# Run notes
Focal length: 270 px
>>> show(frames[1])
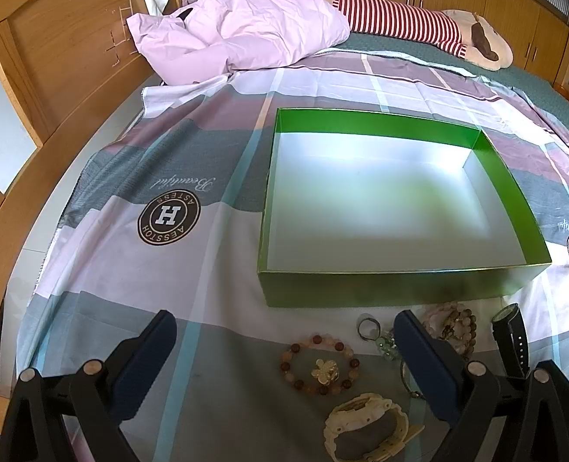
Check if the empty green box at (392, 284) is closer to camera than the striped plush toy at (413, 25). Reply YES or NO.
YES

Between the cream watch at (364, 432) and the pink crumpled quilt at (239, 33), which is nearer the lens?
The cream watch, I think.

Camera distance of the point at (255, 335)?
Estimated at 21.7 cm.

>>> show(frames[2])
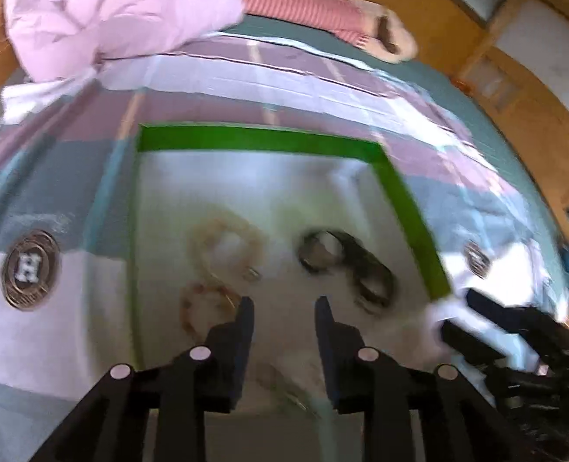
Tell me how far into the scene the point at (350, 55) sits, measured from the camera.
That's 71.1 cm.

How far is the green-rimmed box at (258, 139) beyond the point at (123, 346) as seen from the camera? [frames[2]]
The green-rimmed box at (258, 139) is 8.6 cm farther back.

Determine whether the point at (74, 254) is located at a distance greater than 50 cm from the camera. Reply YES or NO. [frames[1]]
NO

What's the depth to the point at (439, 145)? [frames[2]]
I'd say 53.4 cm.

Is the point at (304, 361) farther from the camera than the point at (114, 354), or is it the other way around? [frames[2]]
I think the point at (304, 361).

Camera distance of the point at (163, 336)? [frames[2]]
I'd estimate 19.0 cm.

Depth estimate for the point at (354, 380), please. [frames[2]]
6.9 cm or so.

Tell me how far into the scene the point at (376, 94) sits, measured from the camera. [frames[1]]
45.1 cm, roughly.

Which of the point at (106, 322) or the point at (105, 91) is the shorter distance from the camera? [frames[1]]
It's the point at (106, 322).

